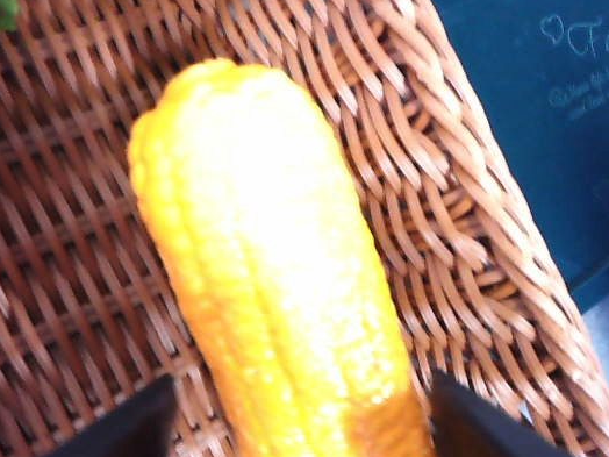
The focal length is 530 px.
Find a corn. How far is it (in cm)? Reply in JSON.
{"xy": [284, 315], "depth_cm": 10.3}
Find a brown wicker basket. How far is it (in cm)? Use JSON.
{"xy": [40, 269], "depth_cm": 13.0}
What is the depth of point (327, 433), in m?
0.107
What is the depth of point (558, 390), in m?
0.126
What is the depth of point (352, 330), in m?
0.108
